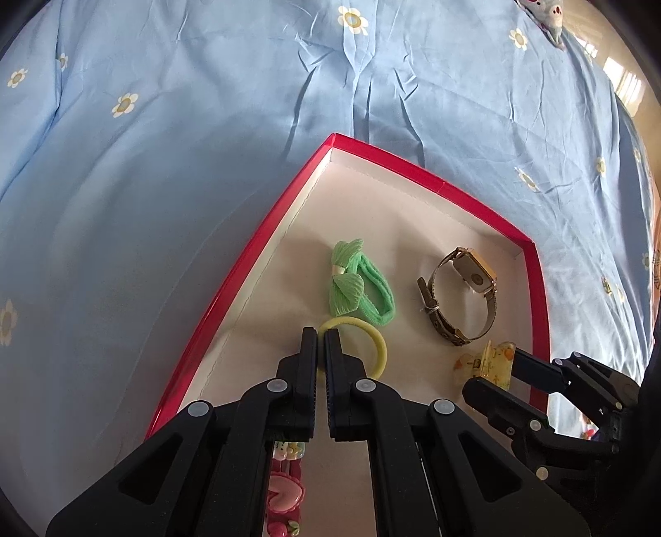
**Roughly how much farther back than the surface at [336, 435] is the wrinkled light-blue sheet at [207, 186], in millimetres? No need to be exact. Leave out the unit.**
117

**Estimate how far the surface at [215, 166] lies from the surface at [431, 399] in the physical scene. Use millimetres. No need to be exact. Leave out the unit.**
235

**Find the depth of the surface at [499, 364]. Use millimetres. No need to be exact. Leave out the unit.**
114

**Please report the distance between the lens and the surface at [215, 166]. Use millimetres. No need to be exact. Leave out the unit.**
194

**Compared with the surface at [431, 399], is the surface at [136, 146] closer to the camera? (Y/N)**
N

